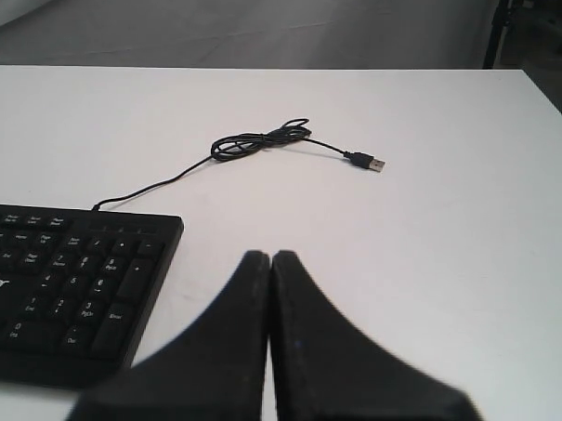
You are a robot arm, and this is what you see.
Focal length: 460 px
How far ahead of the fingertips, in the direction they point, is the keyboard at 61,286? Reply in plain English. It's 17.3 cm.
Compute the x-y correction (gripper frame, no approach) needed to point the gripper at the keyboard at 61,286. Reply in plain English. It's 13.9 cm left and 10.7 cm down in the gripper's frame.
